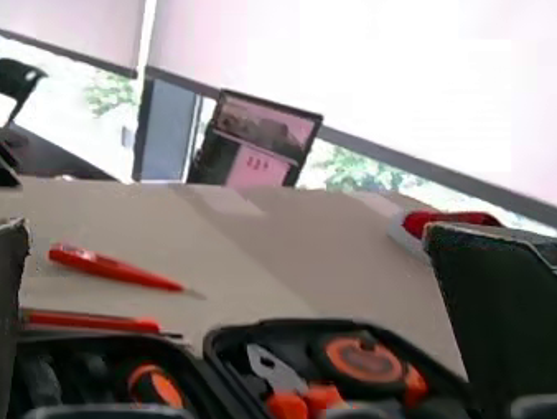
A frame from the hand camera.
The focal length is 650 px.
**What's the distance to the point at column 335, row 5 from the camera position? Measure in mm. Return JSON.**
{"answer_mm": 1227}

**Let me know how far beyond the point at column 266, row 367 the point at column 152, row 56 sits along the viewing direction. Measure in mm. Return JSON.**
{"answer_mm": 1327}

**distance from camera to the point at column 276, row 96? Measure in mm. Return JSON.**
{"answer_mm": 1341}

**What depth would a depth sensor at the camera report for the point at column 295, row 363? Measure in mm. Return JSON.**
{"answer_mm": 380}

